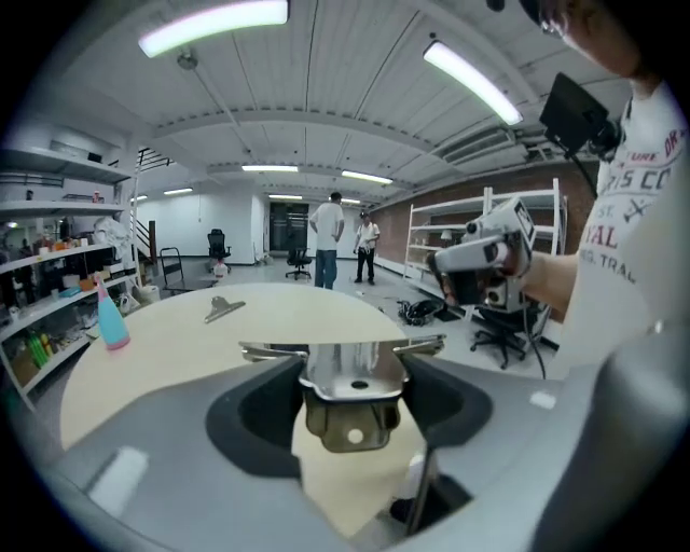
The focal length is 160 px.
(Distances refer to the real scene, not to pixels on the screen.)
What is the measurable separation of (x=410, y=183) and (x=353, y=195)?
191.9 centimetres

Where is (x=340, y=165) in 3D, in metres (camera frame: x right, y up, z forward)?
(-0.170, 2.833, 3.665)

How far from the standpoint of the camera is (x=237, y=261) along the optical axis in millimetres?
4707

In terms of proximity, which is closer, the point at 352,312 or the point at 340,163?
the point at 352,312

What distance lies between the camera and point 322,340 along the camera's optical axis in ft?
1.380

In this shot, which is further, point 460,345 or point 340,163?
point 340,163

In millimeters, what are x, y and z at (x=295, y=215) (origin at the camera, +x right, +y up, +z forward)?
(-1739, 2108, 5226)

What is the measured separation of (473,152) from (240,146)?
4.369 metres

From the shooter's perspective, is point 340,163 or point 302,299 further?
point 340,163

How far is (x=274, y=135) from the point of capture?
2.304 metres

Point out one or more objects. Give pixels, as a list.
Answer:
- clip [350, 383]

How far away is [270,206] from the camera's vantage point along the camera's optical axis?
5.025m

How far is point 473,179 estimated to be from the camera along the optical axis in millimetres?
2572

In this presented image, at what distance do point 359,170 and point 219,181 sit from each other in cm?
430.9

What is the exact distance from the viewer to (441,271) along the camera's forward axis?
0.175m

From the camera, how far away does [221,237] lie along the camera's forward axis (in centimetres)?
380.6

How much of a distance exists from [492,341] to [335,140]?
4106 millimetres

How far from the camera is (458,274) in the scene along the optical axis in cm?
17.3
